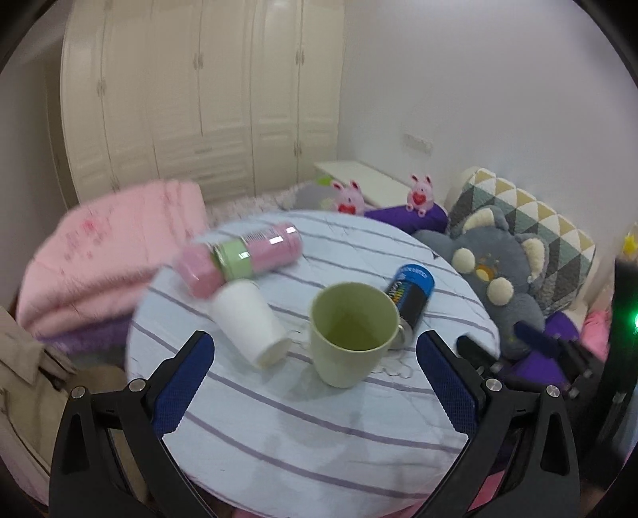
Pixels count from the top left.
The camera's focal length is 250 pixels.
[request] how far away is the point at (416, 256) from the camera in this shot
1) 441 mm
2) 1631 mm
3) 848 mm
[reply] 1
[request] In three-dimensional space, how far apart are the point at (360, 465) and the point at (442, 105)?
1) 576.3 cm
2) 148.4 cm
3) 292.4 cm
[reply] 2
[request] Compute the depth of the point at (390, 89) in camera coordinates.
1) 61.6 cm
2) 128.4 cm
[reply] 2
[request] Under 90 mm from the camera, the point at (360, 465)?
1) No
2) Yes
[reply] 1
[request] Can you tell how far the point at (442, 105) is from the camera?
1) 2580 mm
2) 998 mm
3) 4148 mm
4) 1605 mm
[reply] 2
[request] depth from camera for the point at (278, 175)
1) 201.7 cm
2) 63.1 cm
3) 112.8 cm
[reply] 1
